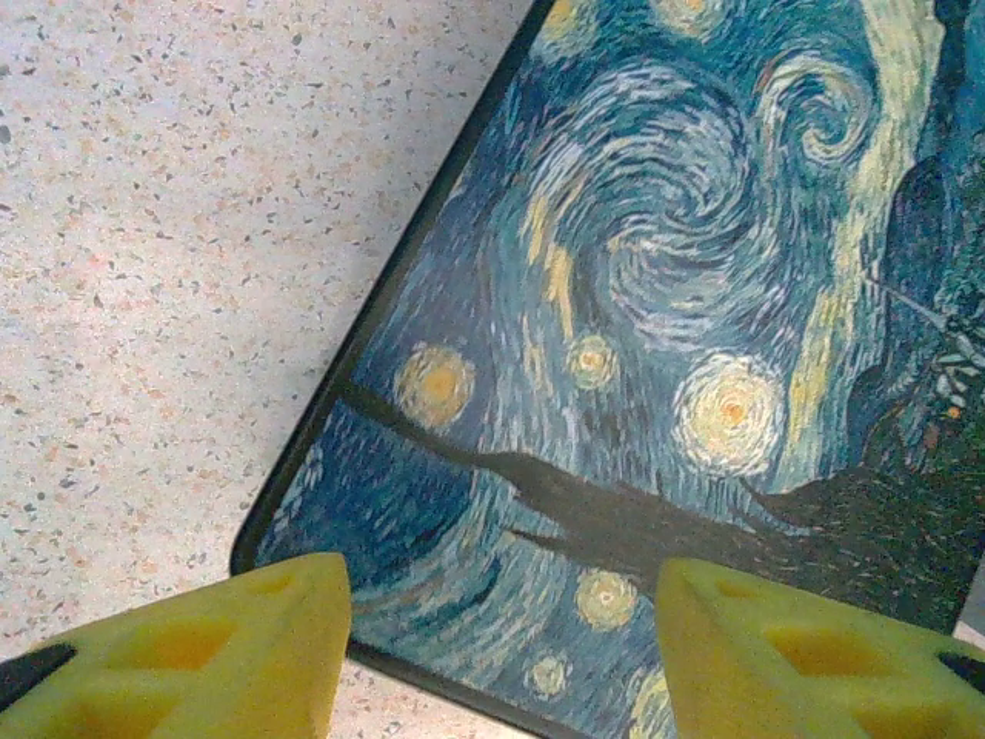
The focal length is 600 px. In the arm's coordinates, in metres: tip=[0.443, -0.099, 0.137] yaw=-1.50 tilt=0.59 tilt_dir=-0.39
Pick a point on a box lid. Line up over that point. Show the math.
Box lid: at (662, 308)
Where the gripper would land: (447, 529)
Error right in the picture ≈ 0.052 m
Error up in the picture ≈ 0.051 m
Picture right, in the arm's axes = (cos(yaw), sin(yaw)) = (cos(-1.50), sin(-1.50)) = (0.071, -0.997)
Picture up, in the arm's axes = (-sin(yaw), cos(yaw)) = (0.997, 0.071)
Move = error right × picture right + error up × picture up = 0.052 × (0.071, -0.997) + 0.051 × (0.997, 0.071) = (0.055, -0.048) m
Goal = tip + move = (0.443, -0.099) + (0.055, -0.048) = (0.498, -0.147) m
Length of the move = √(0.055² + (-0.048)²) = 0.073 m
Lined up before the move (within 0.02 m)? 0.073 ≥ 0.02, so no
